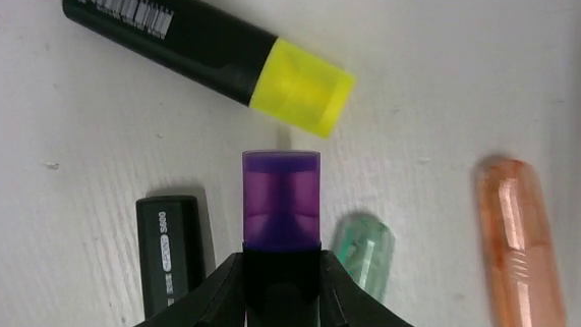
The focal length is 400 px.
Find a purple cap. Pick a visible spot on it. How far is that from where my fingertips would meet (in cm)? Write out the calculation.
Where the fingertips would meet: at (283, 260), depth ≈ 14.9 cm
Purple cap: at (281, 179), depth ≈ 12.0 cm
Forward = object depth - fingertip depth = 12.0 - 14.9 = -2.9 cm
Right of the fingertips ≈ 0.0 cm
Down from the fingertips ≈ -2.8 cm
Total distance = √(forward² + right² + down²) = √((-2.9)² + 0.0² + (-2.8)²) = 4.0 cm
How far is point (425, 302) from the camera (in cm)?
18.2
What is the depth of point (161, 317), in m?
0.088
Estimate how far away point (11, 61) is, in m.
0.149
